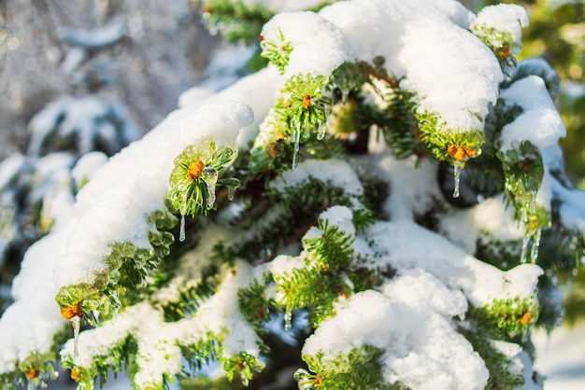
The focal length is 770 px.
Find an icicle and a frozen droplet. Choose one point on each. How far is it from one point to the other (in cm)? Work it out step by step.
Icicle: at (296, 146), depth ≈ 74.6 cm
Frozen droplet: at (76, 334), depth ≈ 72.2 cm
Gap across the image ≈ 27.2 cm
Depth gap = 74.6 − 72.2 = 2.4 cm
Total distance = √(gap across the image² + depth gap²) = √(27.2² + 2.4²) = 27.3 cm
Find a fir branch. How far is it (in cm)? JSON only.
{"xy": [507, 316], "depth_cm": 79.0}
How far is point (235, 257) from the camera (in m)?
0.864
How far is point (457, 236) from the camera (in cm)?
90.3
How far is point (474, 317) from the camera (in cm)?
81.0
